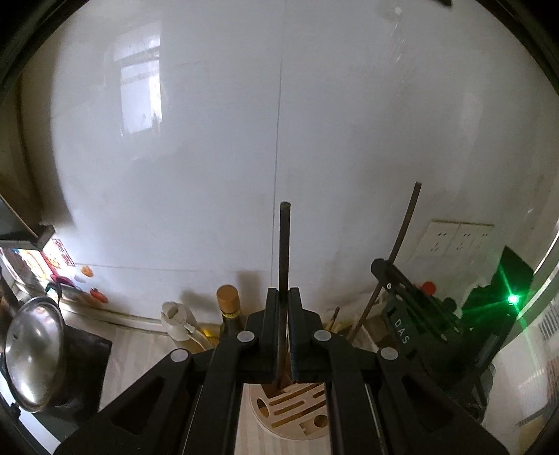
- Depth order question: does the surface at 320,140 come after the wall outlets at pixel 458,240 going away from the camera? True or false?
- false
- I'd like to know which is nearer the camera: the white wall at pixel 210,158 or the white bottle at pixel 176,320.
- The white wall is the nearer one.
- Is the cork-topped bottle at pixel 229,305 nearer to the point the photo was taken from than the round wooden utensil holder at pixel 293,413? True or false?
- false
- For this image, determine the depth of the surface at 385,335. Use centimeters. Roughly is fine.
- 34 centimeters from the camera.
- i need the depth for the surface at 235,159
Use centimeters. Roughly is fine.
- Estimated at 21 centimeters.
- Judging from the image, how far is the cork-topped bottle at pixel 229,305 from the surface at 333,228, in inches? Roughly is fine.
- Looks like 7 inches.
